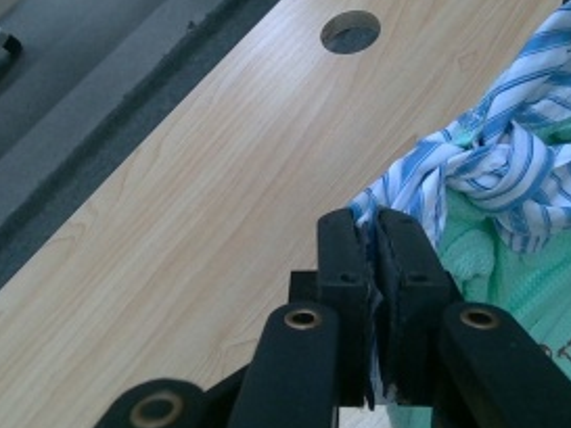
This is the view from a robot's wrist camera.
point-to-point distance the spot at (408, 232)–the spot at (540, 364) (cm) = 3.7
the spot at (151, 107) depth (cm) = 116.1
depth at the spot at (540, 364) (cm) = 5.6
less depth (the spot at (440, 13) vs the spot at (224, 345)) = spot at (224, 345)
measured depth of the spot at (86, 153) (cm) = 115.1
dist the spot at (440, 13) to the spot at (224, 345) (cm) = 29.1
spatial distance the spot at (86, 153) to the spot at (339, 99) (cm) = 97.2
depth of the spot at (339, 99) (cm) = 33.6
